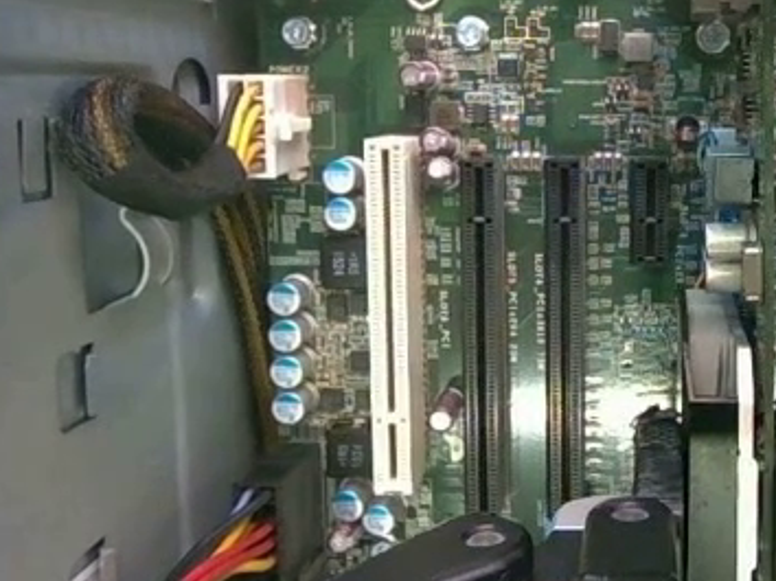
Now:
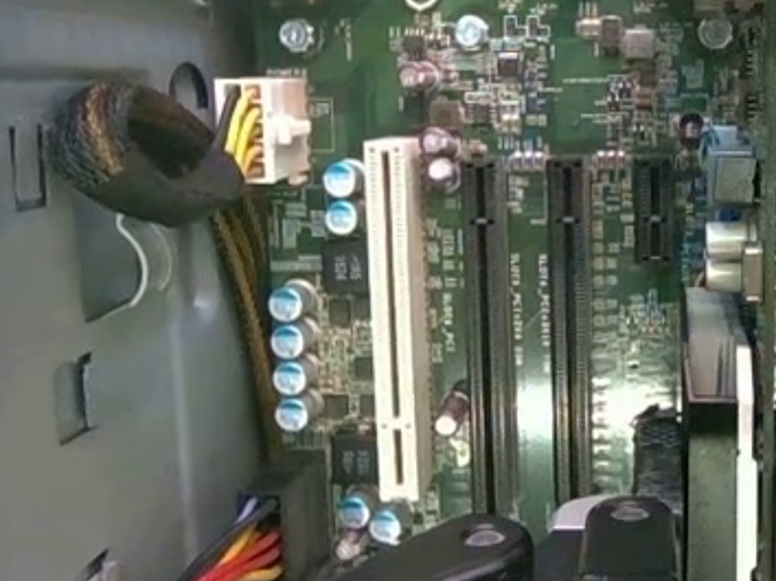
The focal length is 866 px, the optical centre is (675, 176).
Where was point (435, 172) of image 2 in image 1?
[434, 170]
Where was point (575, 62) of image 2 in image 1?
[574, 64]
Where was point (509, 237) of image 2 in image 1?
[506, 236]
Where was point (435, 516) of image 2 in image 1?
[428, 510]
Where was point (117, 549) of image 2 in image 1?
[113, 537]
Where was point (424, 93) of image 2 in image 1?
[424, 92]
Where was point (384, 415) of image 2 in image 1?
[379, 409]
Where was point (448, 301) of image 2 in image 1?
[444, 298]
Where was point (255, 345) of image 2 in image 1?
[253, 338]
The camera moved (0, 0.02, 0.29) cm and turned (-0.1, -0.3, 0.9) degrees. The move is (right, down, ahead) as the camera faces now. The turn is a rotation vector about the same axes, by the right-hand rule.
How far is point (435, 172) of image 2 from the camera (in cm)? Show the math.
Match in image 1: (434, 170)
Lens distortion: small
Corrected for the turn = (434, 170) rotated by (0.1, 0.3, -0.9) degrees = (439, 172)
Disparity in x = 439 - 435 = 4 px, too small to triangulate
Estimated depth ≈ 19.9 cm
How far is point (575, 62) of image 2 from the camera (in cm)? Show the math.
Match in image 1: (574, 64)
Lens distortion: small
Corrected for the turn = (574, 64) rotated by (0.1, 0.3, -0.9) degrees = (577, 64)
Disparity in x = 577 - 575 = 2 px, too small to triangulate
Estimated depth ≈ 20.8 cm
